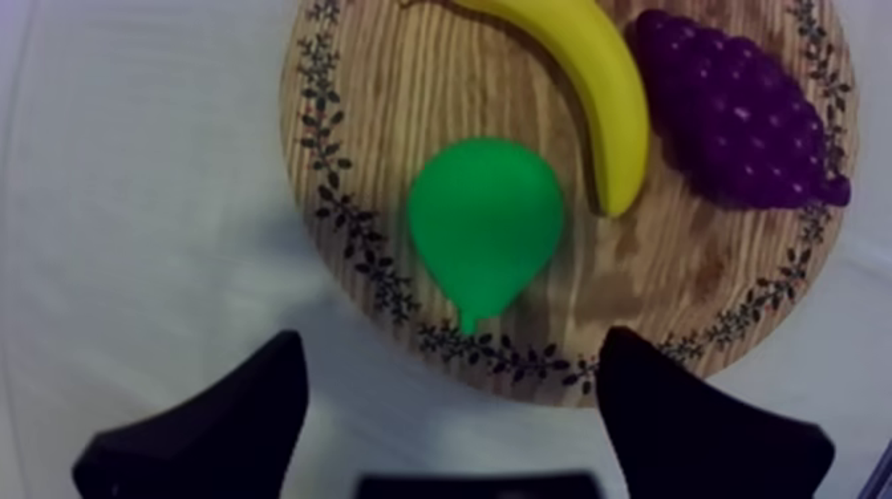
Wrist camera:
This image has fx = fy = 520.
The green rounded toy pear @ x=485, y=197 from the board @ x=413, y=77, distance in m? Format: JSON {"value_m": 0.085}
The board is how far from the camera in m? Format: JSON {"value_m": 0.249}
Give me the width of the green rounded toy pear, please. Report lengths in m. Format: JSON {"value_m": 0.066}
